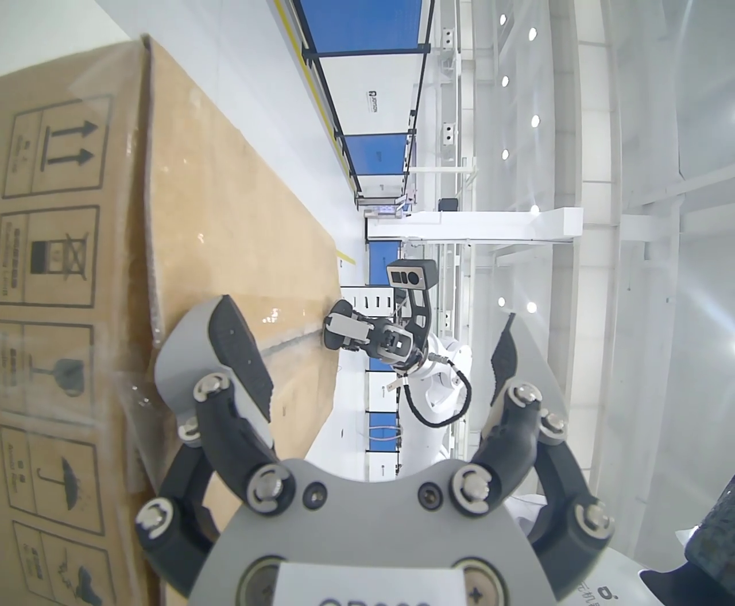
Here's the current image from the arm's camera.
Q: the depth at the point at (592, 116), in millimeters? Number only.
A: 5185
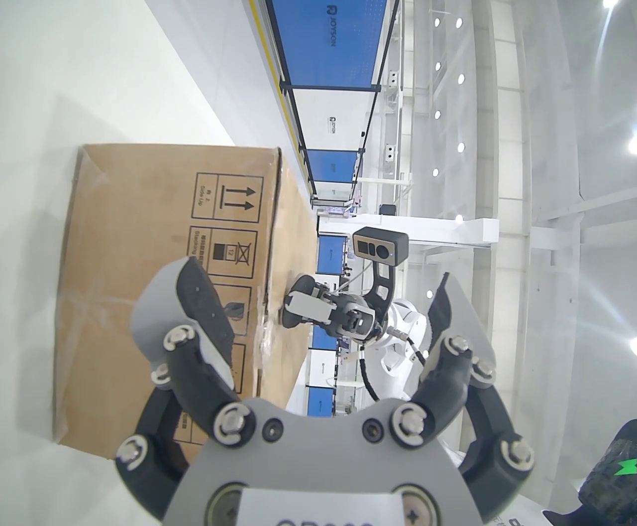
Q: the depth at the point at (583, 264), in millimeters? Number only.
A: 4101
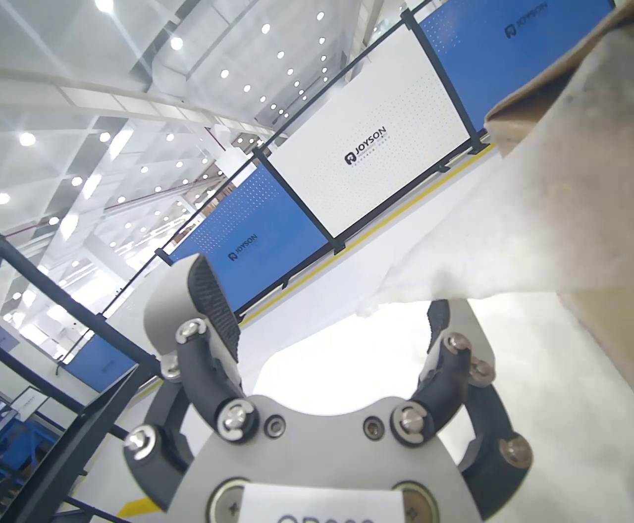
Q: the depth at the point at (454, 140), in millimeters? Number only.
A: 1932
